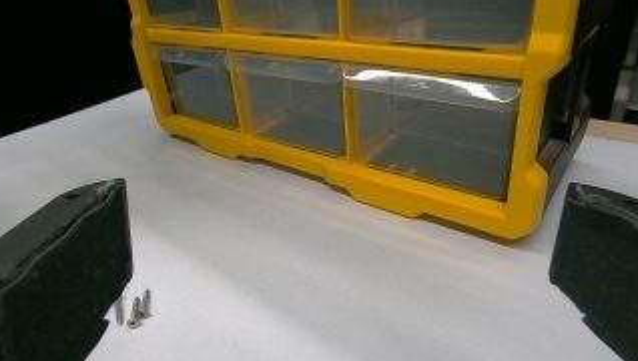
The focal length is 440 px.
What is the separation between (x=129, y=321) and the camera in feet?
0.833

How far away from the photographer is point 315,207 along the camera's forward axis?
0.338 m

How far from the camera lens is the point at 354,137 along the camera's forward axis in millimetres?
331

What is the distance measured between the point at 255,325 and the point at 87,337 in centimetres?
17.7

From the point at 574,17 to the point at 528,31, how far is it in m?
0.021

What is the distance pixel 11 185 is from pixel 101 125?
147 mm

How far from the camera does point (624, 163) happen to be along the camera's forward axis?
1.141ft

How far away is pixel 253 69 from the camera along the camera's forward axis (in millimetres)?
347

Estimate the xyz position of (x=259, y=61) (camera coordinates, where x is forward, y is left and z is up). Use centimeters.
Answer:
(34.3, 4.7, 9.5)

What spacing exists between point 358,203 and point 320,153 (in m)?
0.056

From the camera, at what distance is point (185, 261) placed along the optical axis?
298mm

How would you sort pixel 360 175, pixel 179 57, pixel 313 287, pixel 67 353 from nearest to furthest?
1. pixel 67 353
2. pixel 313 287
3. pixel 360 175
4. pixel 179 57

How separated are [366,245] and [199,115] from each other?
0.250 m

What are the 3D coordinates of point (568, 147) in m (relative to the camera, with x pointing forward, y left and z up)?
(0.308, -0.172, 0.023)

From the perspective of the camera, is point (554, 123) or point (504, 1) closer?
point (504, 1)

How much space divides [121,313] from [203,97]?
23.9 cm

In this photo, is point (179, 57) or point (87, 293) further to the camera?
point (179, 57)

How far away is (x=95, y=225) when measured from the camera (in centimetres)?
7.6

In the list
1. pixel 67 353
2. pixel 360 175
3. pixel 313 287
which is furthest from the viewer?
pixel 360 175

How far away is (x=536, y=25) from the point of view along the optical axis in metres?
0.218

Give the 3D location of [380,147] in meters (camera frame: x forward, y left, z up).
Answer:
(0.321, -0.044, 0.024)

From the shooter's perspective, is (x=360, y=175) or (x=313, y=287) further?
(x=360, y=175)

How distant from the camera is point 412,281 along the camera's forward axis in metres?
0.263
